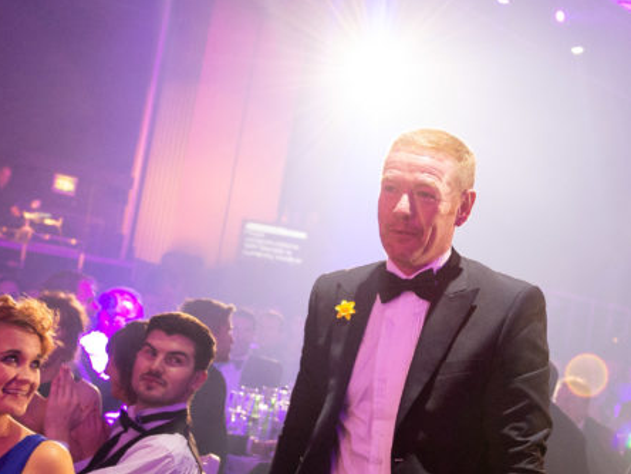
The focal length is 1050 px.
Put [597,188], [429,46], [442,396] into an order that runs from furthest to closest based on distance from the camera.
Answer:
[597,188]
[429,46]
[442,396]

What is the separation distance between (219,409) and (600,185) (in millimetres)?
12034

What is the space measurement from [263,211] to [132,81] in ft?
9.85

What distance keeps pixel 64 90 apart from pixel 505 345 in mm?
13484

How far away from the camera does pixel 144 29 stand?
1492 centimetres

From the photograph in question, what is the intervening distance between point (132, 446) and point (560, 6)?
8.52 m

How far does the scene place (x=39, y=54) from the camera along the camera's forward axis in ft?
47.8

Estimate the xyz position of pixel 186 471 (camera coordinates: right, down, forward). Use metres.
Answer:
(-0.32, 0.60, 2.74)

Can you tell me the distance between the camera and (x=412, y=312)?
2.11 m

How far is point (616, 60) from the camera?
11181 millimetres

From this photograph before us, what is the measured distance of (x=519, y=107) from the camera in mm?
14435

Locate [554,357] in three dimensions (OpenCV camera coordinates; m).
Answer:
(3.48, 1.75, 15.01)

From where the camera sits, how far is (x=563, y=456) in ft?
13.9

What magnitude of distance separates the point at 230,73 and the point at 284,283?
2635mm

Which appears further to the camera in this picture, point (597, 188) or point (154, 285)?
point (597, 188)

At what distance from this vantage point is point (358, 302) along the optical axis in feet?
7.17

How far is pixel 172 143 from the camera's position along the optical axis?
13.3 meters

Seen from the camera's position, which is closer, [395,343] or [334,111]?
[395,343]

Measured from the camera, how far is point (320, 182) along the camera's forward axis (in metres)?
15.1

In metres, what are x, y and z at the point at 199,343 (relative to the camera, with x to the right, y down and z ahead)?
(-0.32, 0.30, 3.06)

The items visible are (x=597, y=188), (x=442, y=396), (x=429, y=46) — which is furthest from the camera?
(x=597, y=188)

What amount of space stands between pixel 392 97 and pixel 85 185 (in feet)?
13.8

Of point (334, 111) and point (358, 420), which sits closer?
point (358, 420)
